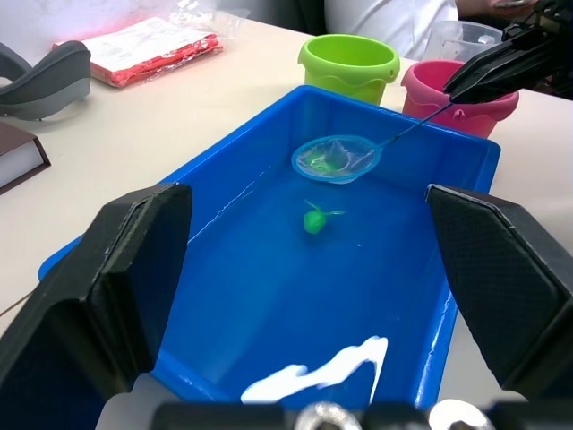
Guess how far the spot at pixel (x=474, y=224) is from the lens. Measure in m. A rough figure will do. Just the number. 0.08
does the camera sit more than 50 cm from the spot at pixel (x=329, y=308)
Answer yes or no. no
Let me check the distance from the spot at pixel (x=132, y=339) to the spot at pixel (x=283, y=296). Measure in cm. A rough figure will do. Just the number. 20
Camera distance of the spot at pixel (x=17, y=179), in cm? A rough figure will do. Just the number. 34
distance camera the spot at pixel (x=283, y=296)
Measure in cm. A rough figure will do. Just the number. 25
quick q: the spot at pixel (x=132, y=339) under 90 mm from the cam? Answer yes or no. yes
